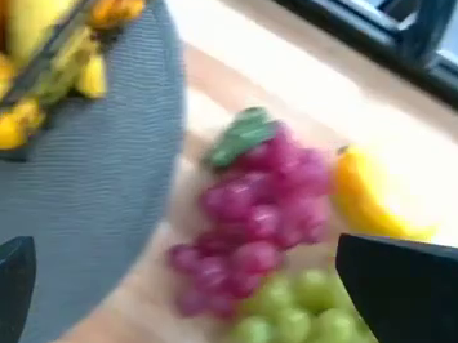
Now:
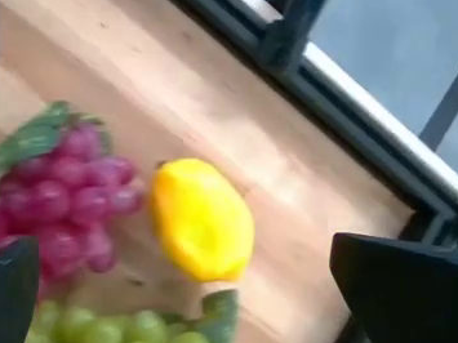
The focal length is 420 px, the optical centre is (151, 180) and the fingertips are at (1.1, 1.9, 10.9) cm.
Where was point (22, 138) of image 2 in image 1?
[241, 133]
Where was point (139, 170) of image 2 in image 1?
[328, 158]
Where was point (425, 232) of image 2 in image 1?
out of view
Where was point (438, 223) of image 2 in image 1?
out of view
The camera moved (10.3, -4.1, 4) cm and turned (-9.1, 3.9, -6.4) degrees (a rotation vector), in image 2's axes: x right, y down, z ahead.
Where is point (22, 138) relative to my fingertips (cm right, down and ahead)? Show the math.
Same point in image 1: (241, 133)
Lens distortion: small
Without the rotation = (241, 133) rotated by (9.1, -3.9, 6.4) degrees = (222, 74)
Shift in x = 222 - 22 = 200 px
Pixels from centre = 222 - 151 = 71 px
Depth = (focal length * move right - pixels from centre * move ahead) / shift = (420 * 10.3 - 71 * 4) / 200 = (4326 - 284) / 200 = 4042 / 200 = 20.2 cm
Right of the camera = (x - centre x) * depth / focal length = (22 - 151) * 20.2 / 420 = -6.2 cm
Down from the camera = (y - centre y) * depth / focal length = (138 - 180) * 20.2 / 420 = -2.0 cm
Offset = (right, down, depth) - fingertips = (-6.2, -2.0, 20.2) - (1.1, 1.9, 10.9) = (-7.3, -3.9, 9.3) cm
Between the fingers? no
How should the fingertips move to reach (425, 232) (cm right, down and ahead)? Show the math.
Same point in image 1: out of view, so can't triangulate
Estimated depth ≈ 26.5 cm
Right of the camera = (x - centre x) * depth / focal length = (425 - 151) * 26.5 / 420 = 17.3 cm
Down from the camera = (y - centre y) * depth / focal length = (232 - 180) * 26.5 / 420 = 3.3 cm
Offset = (right, down, depth) - fingertips = (17.3, 3.3, 26.5) - (1.1, 1.9, 10.9) = (16.2, 1.4, 15.6) cm
Between the fingers? no
